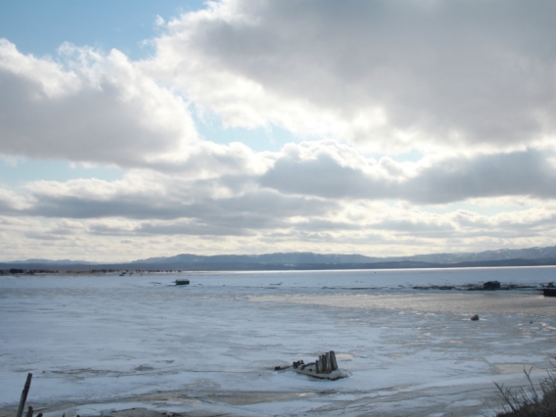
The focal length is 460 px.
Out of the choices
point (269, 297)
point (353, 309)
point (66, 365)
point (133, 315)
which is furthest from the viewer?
point (269, 297)

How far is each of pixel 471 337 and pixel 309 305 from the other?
963 inches

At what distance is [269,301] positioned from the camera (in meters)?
57.2

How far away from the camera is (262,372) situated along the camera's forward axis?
56.6 feet

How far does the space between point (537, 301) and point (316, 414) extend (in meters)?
52.4

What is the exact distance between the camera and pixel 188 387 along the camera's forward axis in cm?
1516

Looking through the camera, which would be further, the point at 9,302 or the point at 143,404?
the point at 9,302

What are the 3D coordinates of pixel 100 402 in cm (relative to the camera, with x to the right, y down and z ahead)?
(-504, 553, 1323)

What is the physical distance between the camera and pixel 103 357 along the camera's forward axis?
1961cm

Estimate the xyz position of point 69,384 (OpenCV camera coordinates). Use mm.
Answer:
(-6805, 5764, 15257)

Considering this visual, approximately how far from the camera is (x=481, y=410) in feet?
39.9

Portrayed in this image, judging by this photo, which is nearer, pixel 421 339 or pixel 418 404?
pixel 418 404

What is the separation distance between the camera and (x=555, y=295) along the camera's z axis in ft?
203

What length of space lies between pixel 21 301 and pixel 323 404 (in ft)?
153

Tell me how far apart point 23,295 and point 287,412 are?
61098 mm

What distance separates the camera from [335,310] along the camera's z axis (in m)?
43.1

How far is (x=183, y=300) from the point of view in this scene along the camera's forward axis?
193 feet

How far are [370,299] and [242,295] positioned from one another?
20.0 metres

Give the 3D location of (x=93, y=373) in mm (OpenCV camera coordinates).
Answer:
(-6635, 5948, 16763)

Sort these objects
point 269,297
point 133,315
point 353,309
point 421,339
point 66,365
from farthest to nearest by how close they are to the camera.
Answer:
point 269,297 → point 353,309 → point 133,315 → point 421,339 → point 66,365

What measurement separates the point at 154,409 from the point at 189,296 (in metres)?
56.5

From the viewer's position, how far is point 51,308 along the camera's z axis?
41784 mm

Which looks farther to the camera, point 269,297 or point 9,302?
point 269,297
